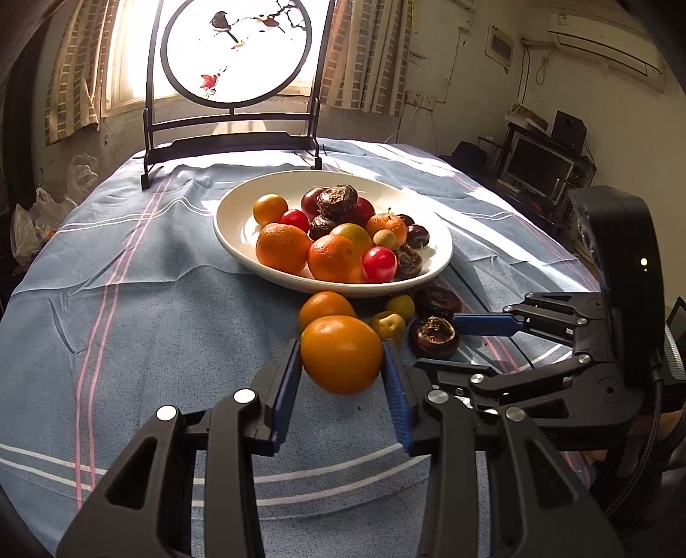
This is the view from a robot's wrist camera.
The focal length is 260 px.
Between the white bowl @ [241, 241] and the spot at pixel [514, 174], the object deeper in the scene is the spot at pixel [514, 174].
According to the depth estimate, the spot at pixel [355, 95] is 90.5 cm from the camera.
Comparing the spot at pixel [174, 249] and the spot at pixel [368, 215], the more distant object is the spot at pixel [368, 215].
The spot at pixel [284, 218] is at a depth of 25.1 cm.
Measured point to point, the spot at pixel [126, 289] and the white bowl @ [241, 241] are 12.4 cm apart.
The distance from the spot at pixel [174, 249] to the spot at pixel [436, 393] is 24.8 cm.
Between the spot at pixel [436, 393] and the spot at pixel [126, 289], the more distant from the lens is the spot at pixel [126, 289].
